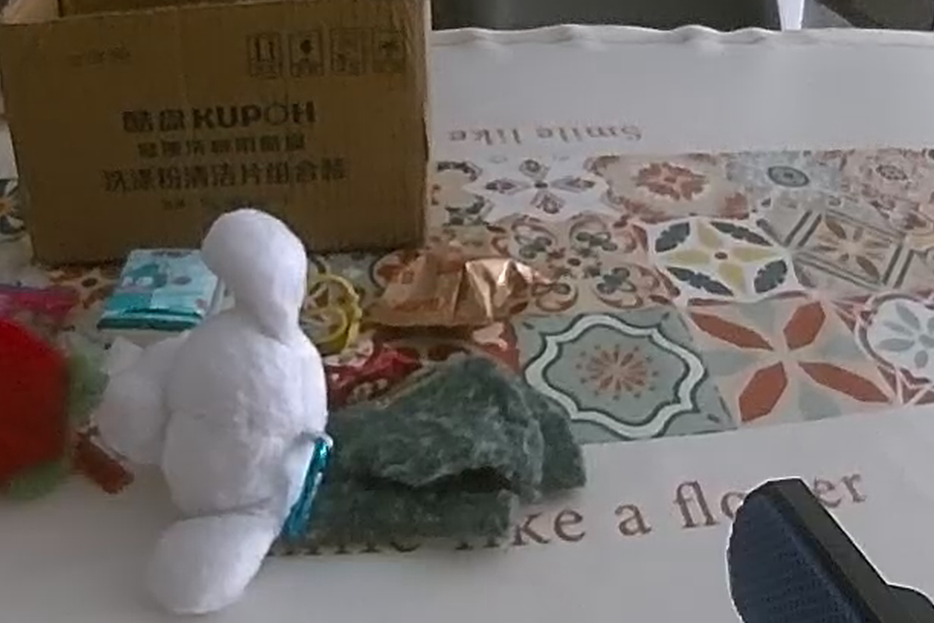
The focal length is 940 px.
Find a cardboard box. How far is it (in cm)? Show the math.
Position in the image: (171, 89)
Opposite edges: (7, 111), (426, 90)
Size in the image = √((426 - 7)² + (111 - 90)²) = 420 px
Physical size ≈ 22.7 cm
Depth = focal length · physical size / size in the image = 940 · 22.7 / 420 = 50.8 cm
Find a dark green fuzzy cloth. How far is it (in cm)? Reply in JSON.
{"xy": [450, 454], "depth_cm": 34.5}
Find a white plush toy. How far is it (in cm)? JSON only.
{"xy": [222, 406], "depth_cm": 32.7}
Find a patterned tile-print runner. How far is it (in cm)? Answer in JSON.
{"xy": [772, 281], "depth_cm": 49.7}
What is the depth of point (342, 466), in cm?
35.8
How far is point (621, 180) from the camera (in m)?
0.616
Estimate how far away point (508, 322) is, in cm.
47.9
